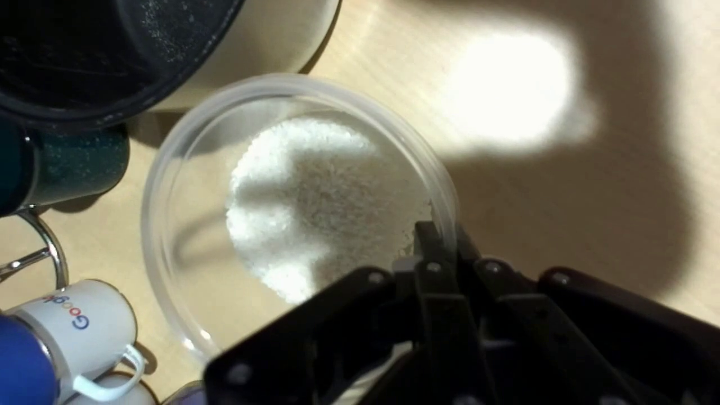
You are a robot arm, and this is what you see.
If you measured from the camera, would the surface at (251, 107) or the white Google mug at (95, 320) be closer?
The surface at (251, 107).
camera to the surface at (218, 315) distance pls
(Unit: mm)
214 mm.
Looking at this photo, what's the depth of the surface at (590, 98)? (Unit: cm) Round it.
28 cm.
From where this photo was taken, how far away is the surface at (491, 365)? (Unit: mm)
89 mm.
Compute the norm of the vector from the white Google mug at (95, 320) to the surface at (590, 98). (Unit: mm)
435 mm.
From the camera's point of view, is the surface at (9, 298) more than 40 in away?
No.
